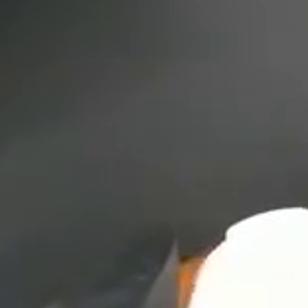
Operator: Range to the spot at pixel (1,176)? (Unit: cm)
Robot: 18.5 cm
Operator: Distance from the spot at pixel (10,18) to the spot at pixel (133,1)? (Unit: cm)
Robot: 3.6 cm
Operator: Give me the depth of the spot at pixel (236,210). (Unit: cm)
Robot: 18.0 cm
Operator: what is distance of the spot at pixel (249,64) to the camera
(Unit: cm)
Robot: 18.3 cm
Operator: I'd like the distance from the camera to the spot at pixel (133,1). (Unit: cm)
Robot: 18.6 cm
